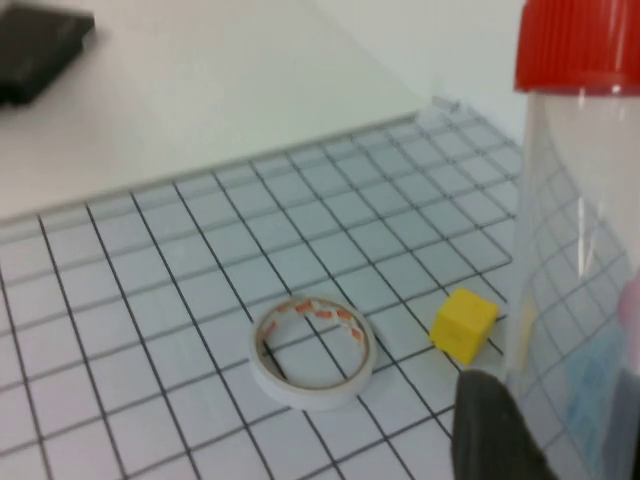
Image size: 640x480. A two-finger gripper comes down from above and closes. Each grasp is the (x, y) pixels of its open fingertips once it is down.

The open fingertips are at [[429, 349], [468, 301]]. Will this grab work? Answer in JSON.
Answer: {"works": true}

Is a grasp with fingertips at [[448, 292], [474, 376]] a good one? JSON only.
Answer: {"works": true}

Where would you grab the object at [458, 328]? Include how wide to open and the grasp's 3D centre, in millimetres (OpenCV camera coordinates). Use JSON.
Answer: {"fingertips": [[427, 311], [496, 351]], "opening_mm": 58, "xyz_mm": [112, 64, 458]}

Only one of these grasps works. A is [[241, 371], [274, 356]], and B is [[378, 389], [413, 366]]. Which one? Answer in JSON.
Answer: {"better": "A", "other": "misses"}

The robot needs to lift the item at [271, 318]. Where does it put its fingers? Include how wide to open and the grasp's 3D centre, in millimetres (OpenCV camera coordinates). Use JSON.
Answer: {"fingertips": [[234, 342], [278, 347]], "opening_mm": 32, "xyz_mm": [-41, 72, 440]}

